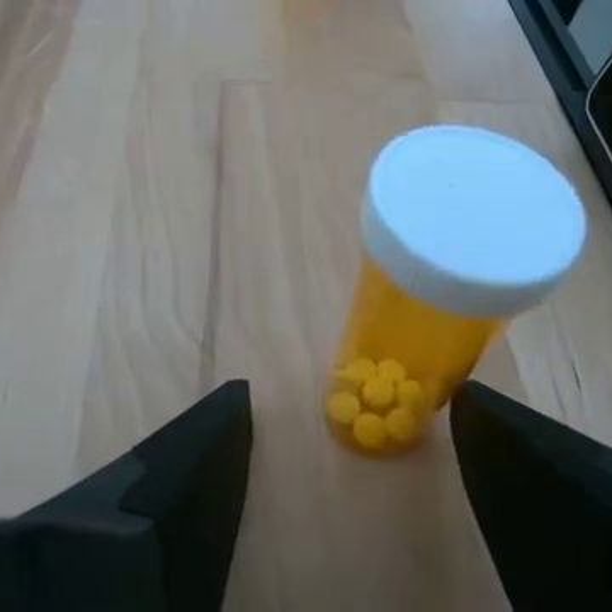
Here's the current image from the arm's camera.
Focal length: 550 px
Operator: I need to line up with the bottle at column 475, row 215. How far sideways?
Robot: It comes to 1.0 cm to the right.
